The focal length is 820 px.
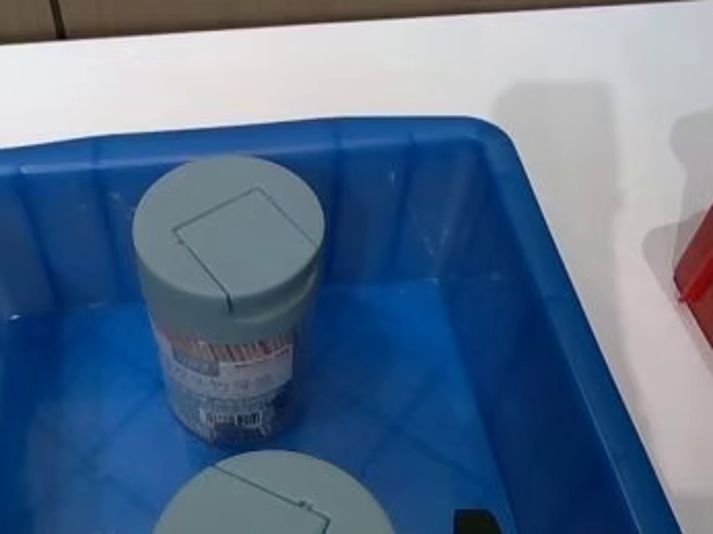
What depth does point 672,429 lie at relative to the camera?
279 millimetres

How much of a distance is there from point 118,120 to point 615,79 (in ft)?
0.758

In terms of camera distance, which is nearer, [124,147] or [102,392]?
[124,147]

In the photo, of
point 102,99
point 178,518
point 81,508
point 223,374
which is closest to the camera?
point 178,518

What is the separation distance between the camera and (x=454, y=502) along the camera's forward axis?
248 mm

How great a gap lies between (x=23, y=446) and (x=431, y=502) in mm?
126

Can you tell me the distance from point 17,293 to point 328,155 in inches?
4.43

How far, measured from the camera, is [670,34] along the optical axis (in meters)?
0.427

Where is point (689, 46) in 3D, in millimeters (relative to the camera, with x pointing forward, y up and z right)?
(422, 108, 161)

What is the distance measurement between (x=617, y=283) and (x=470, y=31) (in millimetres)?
160

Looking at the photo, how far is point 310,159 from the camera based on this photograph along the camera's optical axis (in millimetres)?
242

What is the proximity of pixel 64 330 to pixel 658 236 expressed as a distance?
9.04 inches

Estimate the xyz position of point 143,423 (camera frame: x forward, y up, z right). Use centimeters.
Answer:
(24.9, -4.9, -6.7)

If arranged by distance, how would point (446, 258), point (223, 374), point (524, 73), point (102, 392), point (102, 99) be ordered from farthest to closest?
point (524, 73), point (102, 99), point (446, 258), point (102, 392), point (223, 374)

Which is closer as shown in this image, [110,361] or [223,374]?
[223,374]

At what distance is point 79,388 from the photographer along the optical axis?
9.99 inches

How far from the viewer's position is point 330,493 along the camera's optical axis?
0.156m

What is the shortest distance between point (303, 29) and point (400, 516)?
247mm

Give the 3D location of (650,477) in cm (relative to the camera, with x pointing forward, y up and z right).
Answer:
(18.5, -4.6, 6.4)

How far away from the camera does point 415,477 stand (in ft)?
0.825

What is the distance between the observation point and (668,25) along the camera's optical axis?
432 millimetres

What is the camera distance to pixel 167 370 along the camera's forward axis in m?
0.222
